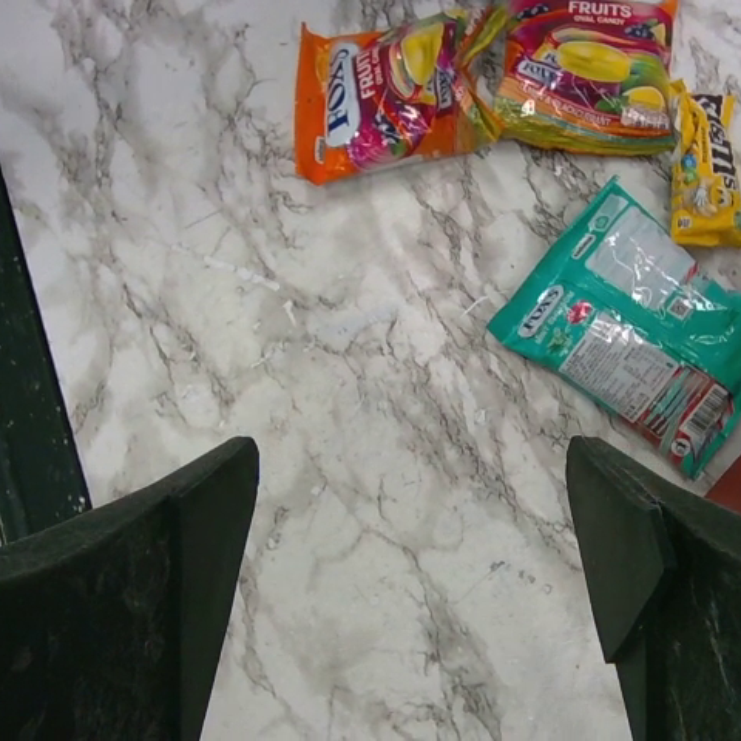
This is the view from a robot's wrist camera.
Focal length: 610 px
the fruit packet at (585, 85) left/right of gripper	right
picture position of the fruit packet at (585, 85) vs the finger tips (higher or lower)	higher
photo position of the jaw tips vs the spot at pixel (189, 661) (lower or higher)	higher
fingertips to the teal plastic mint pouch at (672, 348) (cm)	28.3
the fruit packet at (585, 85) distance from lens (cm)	42.3
